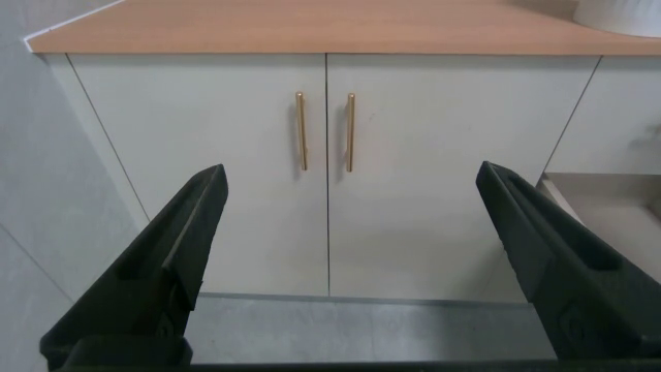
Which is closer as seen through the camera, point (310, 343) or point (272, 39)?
point (272, 39)

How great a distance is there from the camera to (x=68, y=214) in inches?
23.36

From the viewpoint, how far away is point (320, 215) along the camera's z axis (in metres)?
0.743

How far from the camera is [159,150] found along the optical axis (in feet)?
2.086

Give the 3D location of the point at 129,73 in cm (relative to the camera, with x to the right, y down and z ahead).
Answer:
(-32.2, -19.1, 53.8)

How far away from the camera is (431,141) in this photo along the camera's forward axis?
1.993ft

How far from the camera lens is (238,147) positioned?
62.7 cm

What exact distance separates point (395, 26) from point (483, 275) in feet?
2.123

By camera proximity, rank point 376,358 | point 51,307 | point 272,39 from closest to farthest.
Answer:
point 272,39 → point 51,307 → point 376,358

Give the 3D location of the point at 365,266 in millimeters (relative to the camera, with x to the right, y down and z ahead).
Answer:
(89, 188, 861)

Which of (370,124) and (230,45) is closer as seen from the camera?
(230,45)

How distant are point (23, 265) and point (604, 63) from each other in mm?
939

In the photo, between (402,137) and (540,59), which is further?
(402,137)

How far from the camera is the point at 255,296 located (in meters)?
1.070

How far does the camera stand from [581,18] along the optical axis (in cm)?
54.5

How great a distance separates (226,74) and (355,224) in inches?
16.12

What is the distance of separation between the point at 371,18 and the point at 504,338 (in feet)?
3.072

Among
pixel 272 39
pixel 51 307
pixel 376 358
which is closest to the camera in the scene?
pixel 272 39

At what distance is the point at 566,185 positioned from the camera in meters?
0.785

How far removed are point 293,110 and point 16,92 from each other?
0.408m

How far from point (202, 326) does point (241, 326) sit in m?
0.116

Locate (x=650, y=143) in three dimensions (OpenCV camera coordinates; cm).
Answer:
(57.7, -8.9, 60.2)

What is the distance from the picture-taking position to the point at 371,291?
94.2cm
